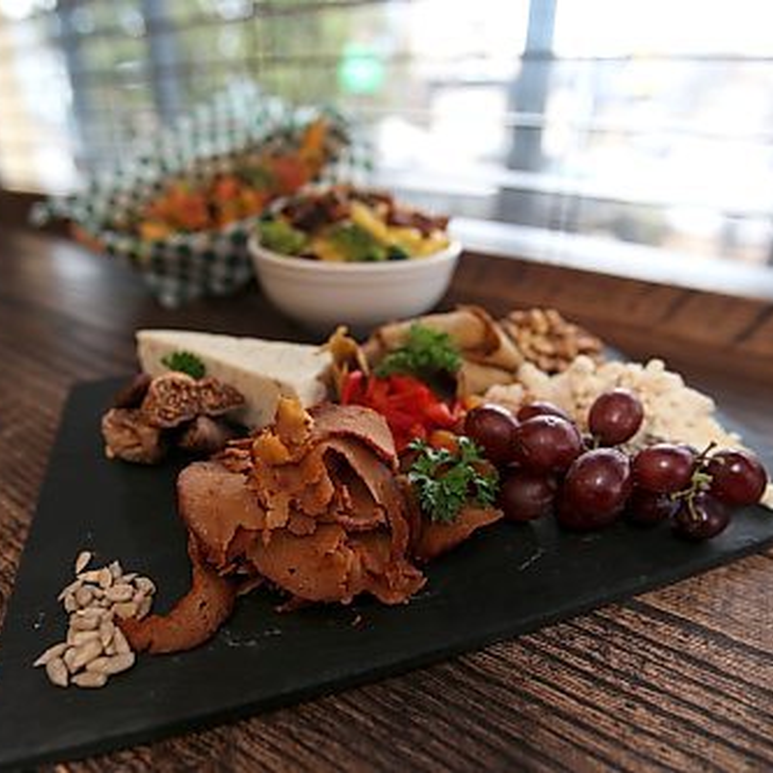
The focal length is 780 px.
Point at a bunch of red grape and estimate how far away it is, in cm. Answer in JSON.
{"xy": [609, 470], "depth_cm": 29.2}
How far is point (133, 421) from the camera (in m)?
0.350
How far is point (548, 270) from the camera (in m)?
0.527
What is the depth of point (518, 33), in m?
0.540
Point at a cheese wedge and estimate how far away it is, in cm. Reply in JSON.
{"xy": [244, 367], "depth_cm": 35.9}
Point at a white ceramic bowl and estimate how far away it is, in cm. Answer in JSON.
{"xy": [354, 286], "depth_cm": 42.8}
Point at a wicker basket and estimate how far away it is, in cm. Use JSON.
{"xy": [196, 163], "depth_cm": 57.4}
